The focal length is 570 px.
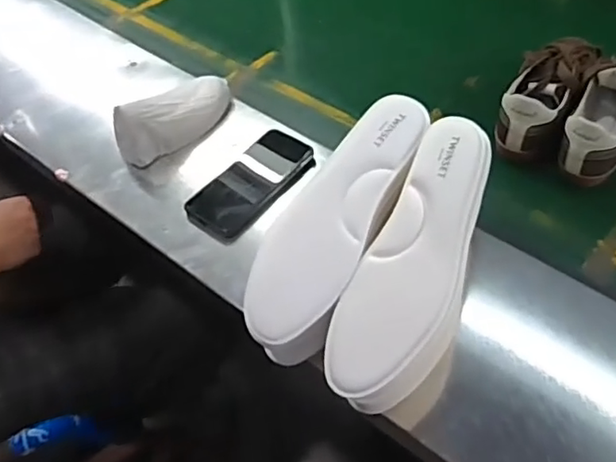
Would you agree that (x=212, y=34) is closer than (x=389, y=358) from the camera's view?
No

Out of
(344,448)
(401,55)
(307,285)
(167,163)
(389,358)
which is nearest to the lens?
(389,358)

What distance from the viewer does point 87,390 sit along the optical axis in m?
0.883

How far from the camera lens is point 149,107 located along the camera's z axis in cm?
74.2

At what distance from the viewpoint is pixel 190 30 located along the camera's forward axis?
0.989 meters

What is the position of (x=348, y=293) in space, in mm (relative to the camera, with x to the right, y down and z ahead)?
(37, 54, 506)

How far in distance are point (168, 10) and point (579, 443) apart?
3.078 ft

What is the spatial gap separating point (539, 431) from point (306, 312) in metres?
0.232

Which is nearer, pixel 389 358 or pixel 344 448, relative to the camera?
pixel 389 358

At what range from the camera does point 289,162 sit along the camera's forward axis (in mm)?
702

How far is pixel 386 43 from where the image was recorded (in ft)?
3.031

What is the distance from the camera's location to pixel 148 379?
977 mm

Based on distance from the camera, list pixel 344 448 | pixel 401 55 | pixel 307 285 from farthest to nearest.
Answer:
pixel 344 448, pixel 401 55, pixel 307 285

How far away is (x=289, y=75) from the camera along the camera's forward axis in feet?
2.928

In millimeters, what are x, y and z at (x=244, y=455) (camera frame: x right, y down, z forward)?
(-125, 463, 1248)

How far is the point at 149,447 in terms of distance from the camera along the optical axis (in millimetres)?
1243

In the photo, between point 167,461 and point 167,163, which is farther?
point 167,461

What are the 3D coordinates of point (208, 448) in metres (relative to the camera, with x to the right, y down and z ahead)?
(-0.200, 0.449, 1.255)

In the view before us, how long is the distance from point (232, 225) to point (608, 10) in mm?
754

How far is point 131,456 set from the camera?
1229mm

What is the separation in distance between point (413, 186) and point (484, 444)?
0.781ft

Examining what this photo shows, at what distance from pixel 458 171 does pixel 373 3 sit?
0.581 metres

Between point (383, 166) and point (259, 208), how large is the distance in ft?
0.636
